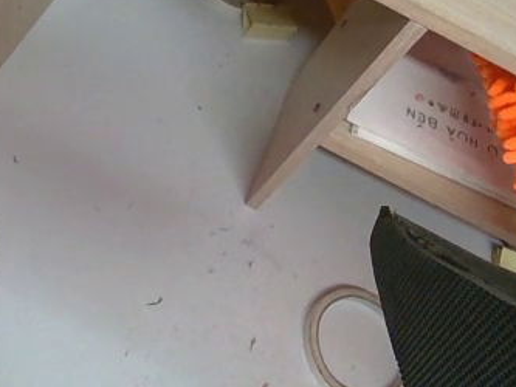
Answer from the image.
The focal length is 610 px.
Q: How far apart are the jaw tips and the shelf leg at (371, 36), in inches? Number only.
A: 11.2
